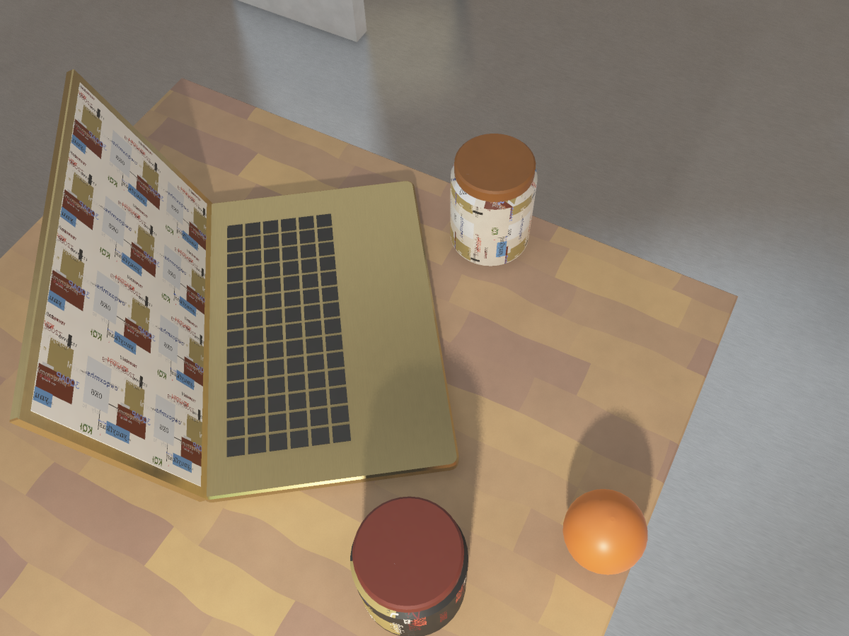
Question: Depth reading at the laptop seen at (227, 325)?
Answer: around 75.5 centimetres

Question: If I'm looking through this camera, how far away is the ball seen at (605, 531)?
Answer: around 58.9 centimetres

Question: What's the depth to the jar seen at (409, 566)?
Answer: around 54.3 centimetres

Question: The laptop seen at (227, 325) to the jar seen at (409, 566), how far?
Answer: around 32.7 centimetres

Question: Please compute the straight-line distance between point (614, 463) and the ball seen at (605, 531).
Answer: around 10.7 centimetres

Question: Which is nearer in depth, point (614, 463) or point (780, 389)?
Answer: point (614, 463)

